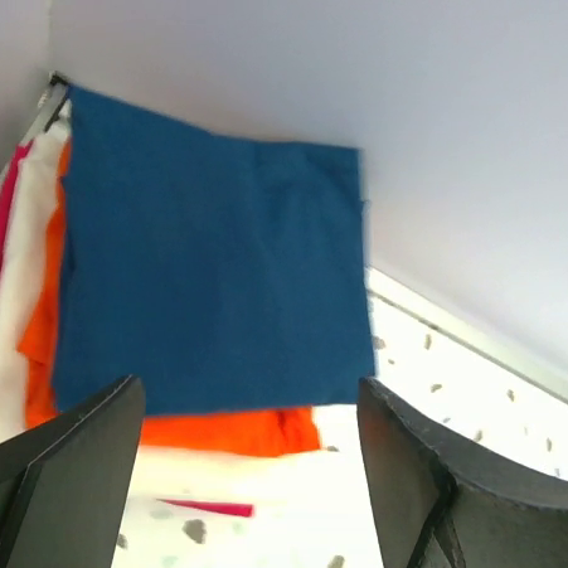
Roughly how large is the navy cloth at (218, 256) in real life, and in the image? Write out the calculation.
Actual span ~ 20.6 cm
Opposite edges: (65, 249), (363, 264)
Span in the image = sqrt((363 - 65)**2 + (264 - 249)**2) = 298 px
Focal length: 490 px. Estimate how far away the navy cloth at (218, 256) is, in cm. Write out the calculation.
Distance from the camera = focal length * actual span / span in the image = 490 * 20.6 / 298 = 33.9 cm
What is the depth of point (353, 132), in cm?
34.2
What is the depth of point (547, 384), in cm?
56.7
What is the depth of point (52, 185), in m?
0.318
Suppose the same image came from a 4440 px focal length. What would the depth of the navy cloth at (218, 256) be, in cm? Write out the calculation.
Distance from the camera = focal length * actual span / span in the image = 4440 * 20.6 / 298 = 306.9 cm
